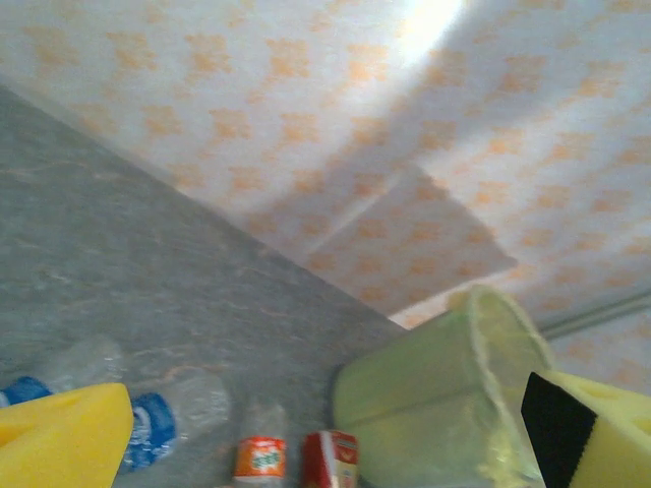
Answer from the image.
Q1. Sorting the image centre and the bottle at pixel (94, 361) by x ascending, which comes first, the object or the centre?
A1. the object

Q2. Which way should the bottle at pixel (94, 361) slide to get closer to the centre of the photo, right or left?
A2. right

